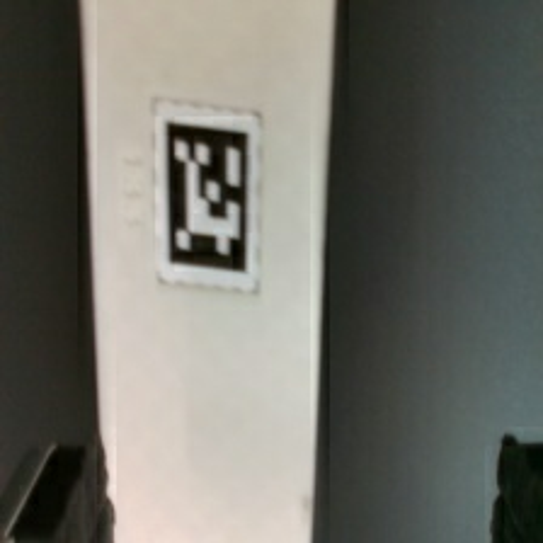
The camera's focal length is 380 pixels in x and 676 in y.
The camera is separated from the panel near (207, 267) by 3.7 in.
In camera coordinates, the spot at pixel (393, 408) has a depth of 5.3 in.
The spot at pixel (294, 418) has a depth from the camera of 3.9 in.
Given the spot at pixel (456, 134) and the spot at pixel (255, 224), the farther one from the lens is the spot at pixel (456, 134).
